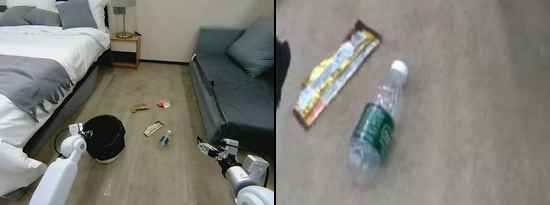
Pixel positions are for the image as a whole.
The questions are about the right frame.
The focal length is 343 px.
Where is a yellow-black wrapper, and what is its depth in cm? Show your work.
Pixel: (335, 75)
Edges: (320, 61), (346, 84)
Apparent size = sqrt((346 - 320)^2 + (84 - 61)^2) = 35 px
True size: about 7.3 cm
Depth = focal length * true size / apparent size = 343 * 7.3 / 35 = 71.5 cm
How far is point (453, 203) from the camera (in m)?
0.529
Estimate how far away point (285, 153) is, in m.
0.625
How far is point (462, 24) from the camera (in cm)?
71.0
